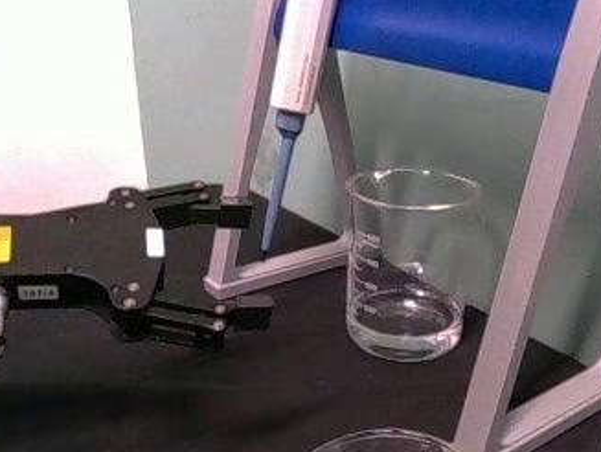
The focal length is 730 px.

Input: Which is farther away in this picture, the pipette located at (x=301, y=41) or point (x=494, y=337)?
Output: pipette located at (x=301, y=41)
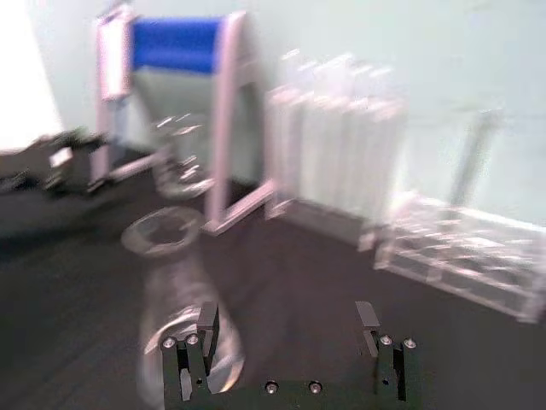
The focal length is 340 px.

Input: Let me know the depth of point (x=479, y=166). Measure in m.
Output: 0.383
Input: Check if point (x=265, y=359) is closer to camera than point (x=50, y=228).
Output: yes
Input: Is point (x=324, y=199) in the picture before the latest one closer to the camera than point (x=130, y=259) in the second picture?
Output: no
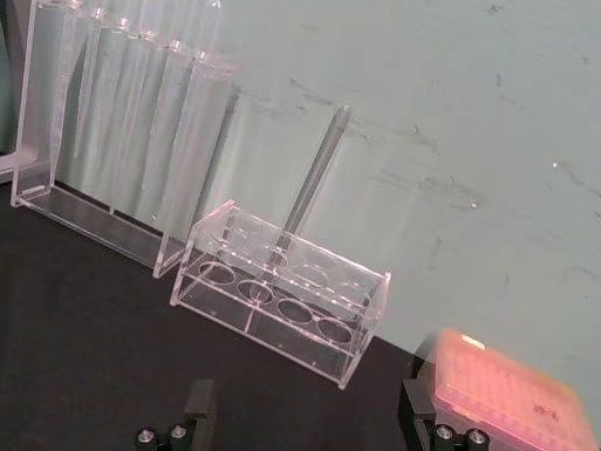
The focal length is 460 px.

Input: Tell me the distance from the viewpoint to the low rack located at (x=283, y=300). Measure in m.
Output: 0.404
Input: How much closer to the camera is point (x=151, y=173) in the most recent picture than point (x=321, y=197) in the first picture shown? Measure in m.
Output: 0.293
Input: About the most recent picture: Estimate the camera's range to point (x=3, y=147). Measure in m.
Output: 0.482
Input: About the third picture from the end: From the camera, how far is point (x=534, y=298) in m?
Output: 0.359
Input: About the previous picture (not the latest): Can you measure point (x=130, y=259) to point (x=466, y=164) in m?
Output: 0.424
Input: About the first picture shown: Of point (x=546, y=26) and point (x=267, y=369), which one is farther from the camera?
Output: point (x=267, y=369)
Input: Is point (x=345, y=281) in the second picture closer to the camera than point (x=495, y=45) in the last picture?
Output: no
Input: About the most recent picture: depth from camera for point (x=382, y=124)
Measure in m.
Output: 0.372
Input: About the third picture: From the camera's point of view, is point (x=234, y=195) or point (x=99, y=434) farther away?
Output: point (x=234, y=195)
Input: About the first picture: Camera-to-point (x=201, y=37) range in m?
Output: 0.864
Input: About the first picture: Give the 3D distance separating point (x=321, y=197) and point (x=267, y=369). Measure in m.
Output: 0.281
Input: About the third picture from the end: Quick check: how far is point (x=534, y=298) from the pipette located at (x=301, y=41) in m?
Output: 0.233
